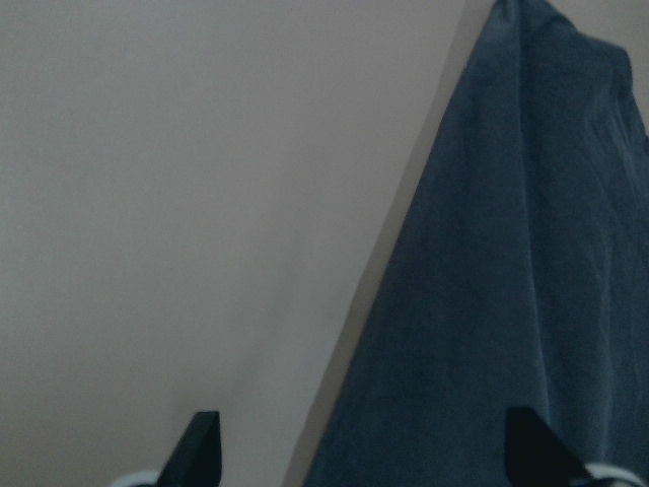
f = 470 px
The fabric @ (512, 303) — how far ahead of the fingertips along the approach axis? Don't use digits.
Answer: Twelve centimetres.
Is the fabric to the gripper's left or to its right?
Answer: Right.
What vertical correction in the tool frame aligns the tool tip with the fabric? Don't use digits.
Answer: Up one centimetre.
